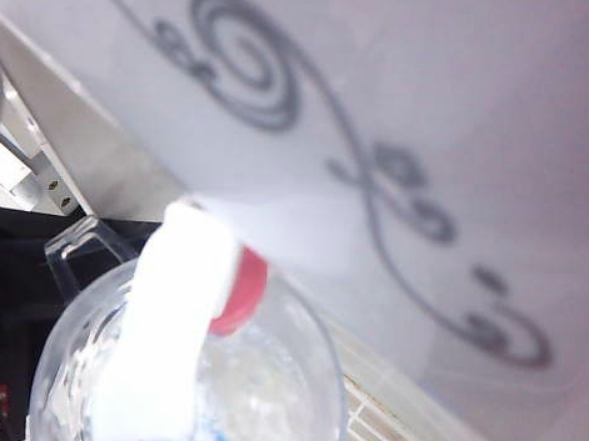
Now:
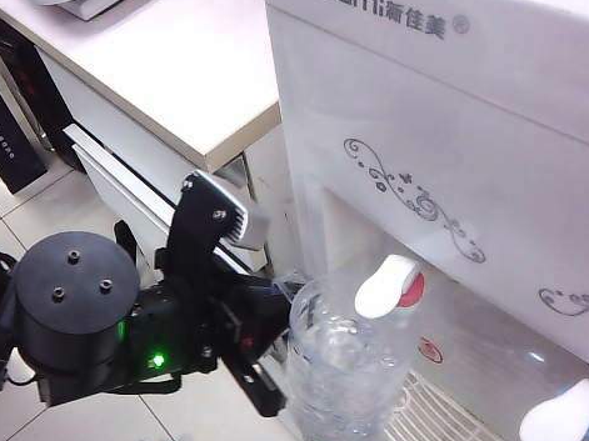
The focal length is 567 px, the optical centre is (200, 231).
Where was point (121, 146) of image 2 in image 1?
out of view
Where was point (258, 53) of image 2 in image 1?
out of view
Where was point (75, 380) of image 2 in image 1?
moved
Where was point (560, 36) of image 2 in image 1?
out of view
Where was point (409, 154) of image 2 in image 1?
out of view
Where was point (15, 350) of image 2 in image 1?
out of view
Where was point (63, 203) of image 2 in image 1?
out of view
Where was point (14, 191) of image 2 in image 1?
out of view
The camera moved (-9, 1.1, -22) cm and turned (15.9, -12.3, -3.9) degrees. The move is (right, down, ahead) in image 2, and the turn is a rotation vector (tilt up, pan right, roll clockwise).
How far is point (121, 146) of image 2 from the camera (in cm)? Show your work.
Same point in image 1: out of view, so can't triangulate
Depth ≈ 72.8 cm
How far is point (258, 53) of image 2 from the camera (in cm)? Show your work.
Same point in image 1: out of view, so can't triangulate
Depth ≈ 52.7 cm
